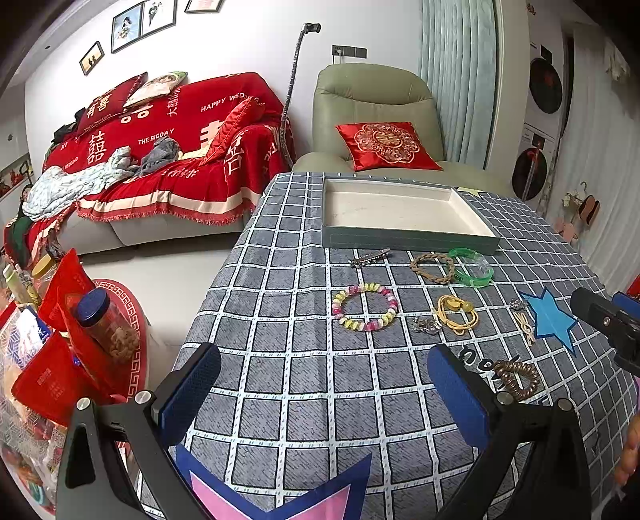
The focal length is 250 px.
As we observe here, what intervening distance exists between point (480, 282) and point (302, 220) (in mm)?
292

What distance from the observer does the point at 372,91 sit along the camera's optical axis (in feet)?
3.625

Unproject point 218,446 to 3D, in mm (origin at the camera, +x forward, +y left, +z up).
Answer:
(149, 84, -138)

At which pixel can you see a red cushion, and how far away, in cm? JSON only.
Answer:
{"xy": [380, 132], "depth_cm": 102.0}

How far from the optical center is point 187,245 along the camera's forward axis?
1.307 meters

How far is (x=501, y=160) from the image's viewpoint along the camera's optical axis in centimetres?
108.4

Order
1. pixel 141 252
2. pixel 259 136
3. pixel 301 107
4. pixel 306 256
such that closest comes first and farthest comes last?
pixel 306 256 < pixel 259 136 < pixel 141 252 < pixel 301 107

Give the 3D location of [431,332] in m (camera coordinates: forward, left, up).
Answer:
(0.233, -0.112, -0.061)

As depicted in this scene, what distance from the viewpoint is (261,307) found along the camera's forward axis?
26.6 cm

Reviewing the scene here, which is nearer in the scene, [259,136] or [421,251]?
[421,251]

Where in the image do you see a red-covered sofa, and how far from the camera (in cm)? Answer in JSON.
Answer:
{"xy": [167, 189], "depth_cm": 92.4}

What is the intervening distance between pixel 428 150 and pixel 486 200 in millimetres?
880

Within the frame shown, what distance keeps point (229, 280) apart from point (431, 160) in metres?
1.101

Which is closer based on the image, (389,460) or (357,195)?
(389,460)

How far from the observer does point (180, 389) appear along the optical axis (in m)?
0.070

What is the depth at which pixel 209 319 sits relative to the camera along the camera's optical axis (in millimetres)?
241

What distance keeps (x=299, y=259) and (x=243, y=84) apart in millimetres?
1533

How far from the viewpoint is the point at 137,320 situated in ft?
1.537

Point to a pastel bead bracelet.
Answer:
(365, 306)

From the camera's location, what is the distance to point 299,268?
0.317 meters
